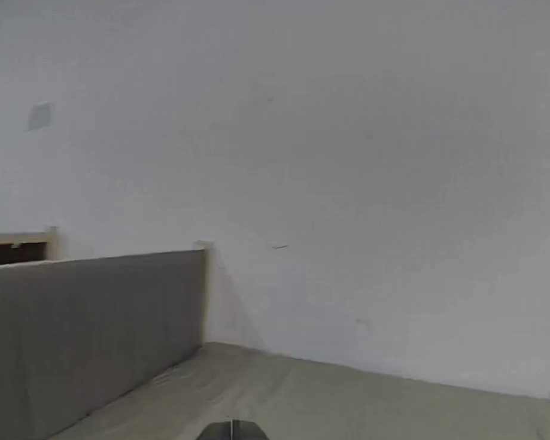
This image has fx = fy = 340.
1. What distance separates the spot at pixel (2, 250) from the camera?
1.123 m.
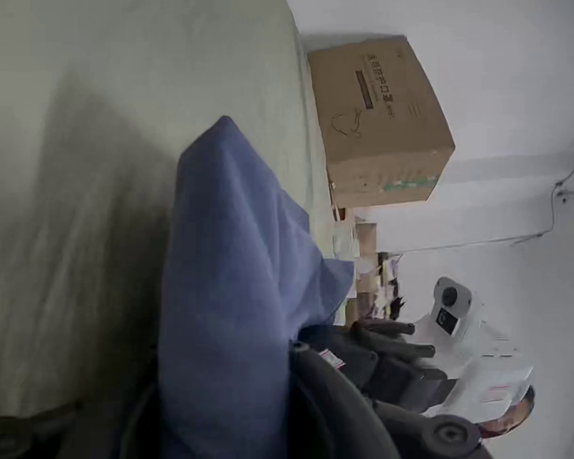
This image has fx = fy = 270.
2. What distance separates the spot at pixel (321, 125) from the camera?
0.968 m.
